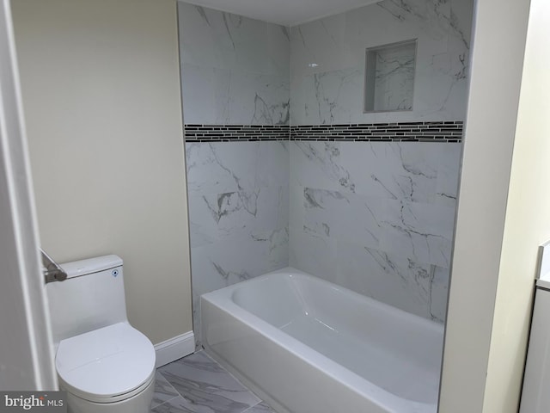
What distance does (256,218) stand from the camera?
9.80 feet

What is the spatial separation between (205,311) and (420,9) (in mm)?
2334

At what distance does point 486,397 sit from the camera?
3.91ft

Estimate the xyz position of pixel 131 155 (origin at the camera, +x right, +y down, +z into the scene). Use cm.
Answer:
(-86, -30, 230)

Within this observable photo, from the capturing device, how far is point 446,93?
2.14 m

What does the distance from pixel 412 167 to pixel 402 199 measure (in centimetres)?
21

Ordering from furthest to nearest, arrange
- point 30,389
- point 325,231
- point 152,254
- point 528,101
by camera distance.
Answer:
point 325,231 → point 152,254 → point 528,101 → point 30,389

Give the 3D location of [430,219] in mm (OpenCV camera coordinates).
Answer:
(924, 79, 2287)

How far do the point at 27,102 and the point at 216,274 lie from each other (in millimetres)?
1579

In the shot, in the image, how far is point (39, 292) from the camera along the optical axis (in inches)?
15.6

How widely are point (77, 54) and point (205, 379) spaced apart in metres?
2.06

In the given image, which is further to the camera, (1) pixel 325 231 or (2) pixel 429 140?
(1) pixel 325 231

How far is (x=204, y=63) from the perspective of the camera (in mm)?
2512

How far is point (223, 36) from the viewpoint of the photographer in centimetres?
257

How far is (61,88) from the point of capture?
2012 mm

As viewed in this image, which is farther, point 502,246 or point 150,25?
point 150,25

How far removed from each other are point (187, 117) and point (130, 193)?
23.8 inches

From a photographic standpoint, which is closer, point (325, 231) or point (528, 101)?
point (528, 101)

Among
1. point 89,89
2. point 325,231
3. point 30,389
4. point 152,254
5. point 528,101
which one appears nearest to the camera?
point 30,389

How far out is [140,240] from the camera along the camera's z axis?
2420 mm

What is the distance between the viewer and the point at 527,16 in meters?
0.96

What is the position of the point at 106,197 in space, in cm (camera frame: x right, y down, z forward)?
(-98, -5, 224)

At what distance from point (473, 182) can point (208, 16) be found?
2.06 meters
